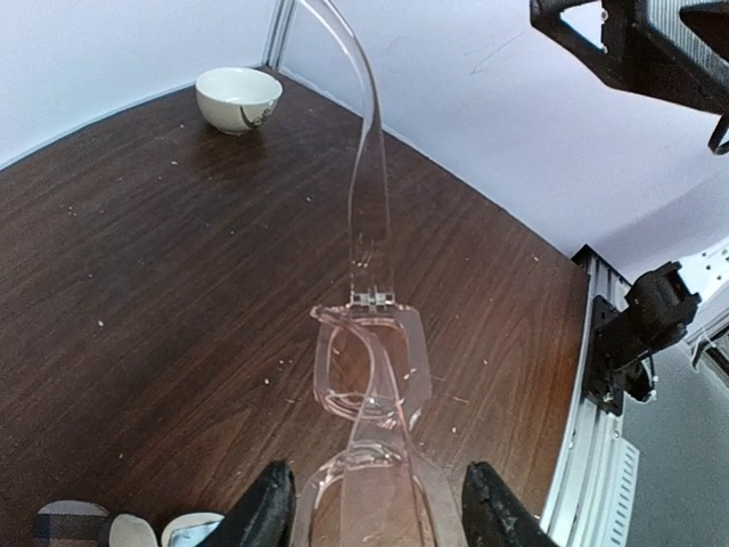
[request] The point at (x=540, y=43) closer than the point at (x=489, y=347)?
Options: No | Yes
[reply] No
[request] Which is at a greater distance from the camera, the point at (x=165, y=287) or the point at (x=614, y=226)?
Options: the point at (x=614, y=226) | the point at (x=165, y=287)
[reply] the point at (x=614, y=226)
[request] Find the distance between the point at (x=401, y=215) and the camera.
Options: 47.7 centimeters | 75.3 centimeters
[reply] 47.7 centimeters
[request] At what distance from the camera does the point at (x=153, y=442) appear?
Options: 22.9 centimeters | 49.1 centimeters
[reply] 22.9 centimeters
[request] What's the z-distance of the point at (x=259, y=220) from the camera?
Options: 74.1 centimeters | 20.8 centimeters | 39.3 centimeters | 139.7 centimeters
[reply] 39.3 centimeters
